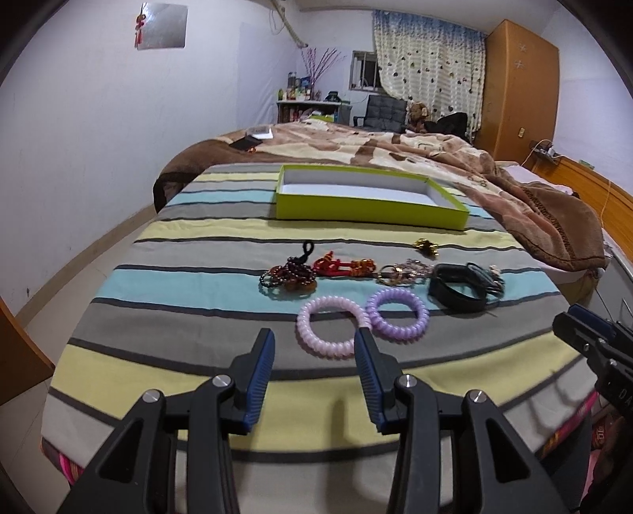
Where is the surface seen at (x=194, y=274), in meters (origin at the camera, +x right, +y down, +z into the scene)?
(-0.111, 0.003, 0.209)

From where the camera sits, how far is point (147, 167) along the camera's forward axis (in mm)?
1185

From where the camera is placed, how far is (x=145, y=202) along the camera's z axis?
1.277 metres

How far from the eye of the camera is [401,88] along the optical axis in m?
1.963

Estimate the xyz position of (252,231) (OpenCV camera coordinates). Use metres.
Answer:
(-0.070, -0.046, 0.272)

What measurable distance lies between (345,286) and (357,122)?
8.946 ft

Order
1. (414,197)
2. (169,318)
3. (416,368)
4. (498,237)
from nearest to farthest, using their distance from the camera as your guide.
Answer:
(416,368) < (169,318) < (498,237) < (414,197)

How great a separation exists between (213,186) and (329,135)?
986 millimetres

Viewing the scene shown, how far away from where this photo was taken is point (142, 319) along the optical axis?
0.525 feet

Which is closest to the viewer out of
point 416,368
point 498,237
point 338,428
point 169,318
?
point 338,428

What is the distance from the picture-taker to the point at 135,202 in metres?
1.196

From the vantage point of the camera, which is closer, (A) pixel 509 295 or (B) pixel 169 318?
(B) pixel 169 318

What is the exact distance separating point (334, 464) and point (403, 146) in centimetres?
138.1

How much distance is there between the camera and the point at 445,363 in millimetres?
146

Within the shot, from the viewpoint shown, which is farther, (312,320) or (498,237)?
(498,237)

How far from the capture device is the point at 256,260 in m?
0.232

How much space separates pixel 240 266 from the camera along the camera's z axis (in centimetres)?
22.3

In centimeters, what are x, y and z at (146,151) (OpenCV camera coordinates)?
(-105.0, -75.9, 112.6)

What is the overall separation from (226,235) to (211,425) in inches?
9.30

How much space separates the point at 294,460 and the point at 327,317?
10.6 cm

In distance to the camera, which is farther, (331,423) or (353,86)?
(353,86)

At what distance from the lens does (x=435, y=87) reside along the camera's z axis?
71.72 inches

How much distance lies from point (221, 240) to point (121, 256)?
1.267 m
